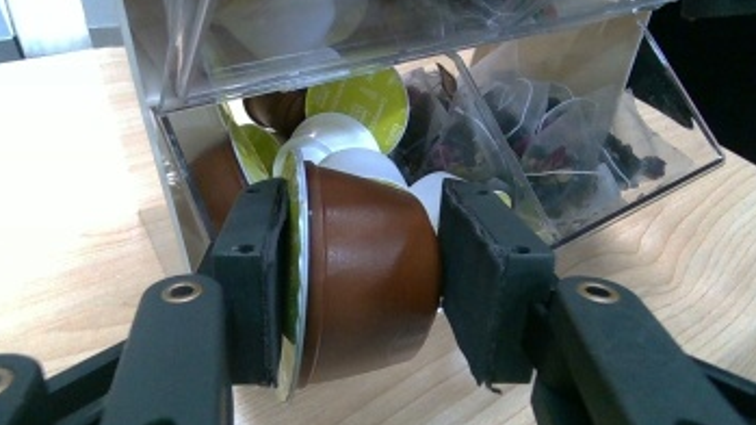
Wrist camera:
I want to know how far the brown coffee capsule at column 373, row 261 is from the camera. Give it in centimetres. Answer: 9 centimetres.
